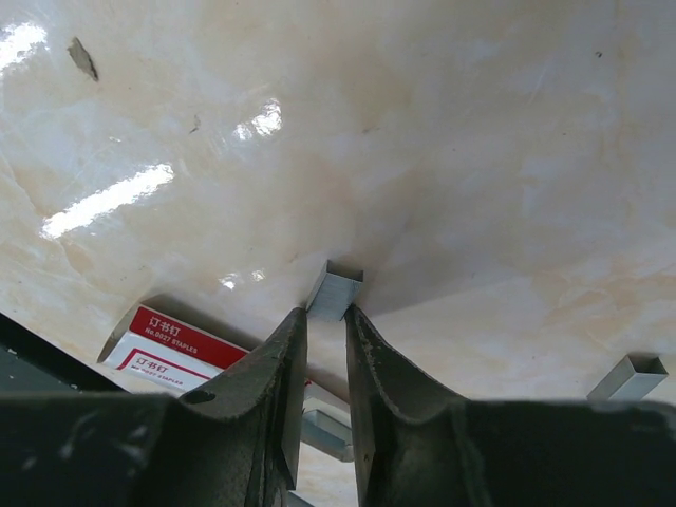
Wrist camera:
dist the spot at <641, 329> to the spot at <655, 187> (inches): 2.6
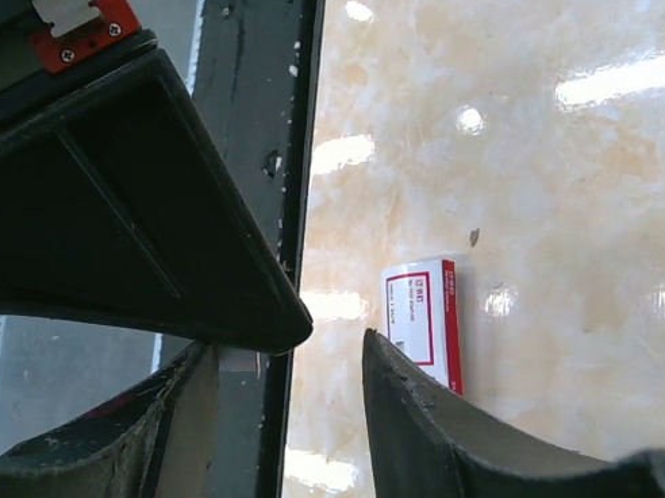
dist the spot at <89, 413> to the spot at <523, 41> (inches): 10.0
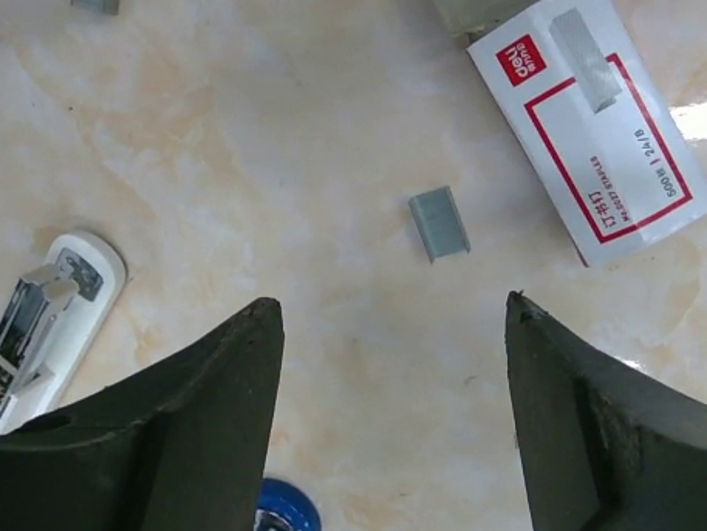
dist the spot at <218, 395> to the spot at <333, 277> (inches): 4.3
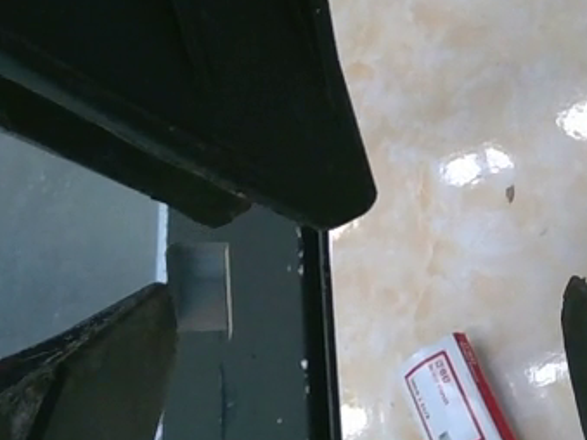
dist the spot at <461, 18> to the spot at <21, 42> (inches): 12.3
